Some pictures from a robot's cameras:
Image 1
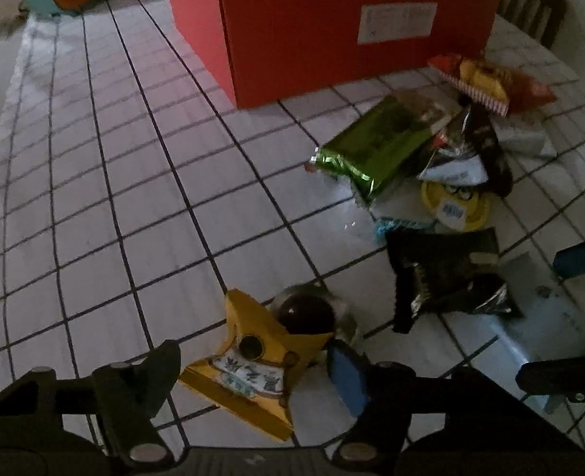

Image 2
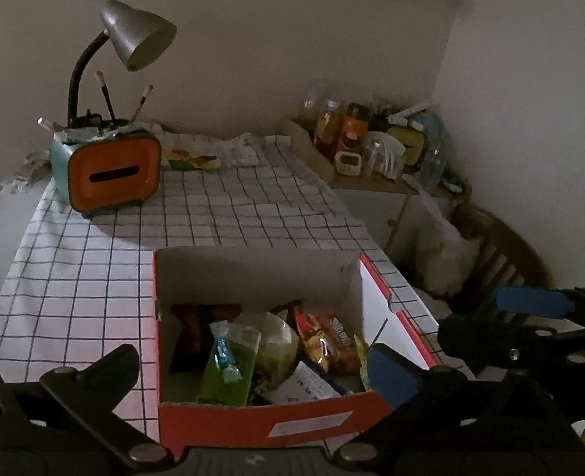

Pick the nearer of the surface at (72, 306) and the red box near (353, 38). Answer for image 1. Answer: the surface at (72, 306)
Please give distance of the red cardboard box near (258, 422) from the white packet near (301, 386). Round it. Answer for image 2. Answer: roughly 10 cm
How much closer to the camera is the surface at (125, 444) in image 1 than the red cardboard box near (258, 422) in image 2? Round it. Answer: 21 cm
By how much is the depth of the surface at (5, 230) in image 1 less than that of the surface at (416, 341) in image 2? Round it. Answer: 16 cm
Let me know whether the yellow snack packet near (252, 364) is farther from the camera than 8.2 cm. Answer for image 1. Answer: yes
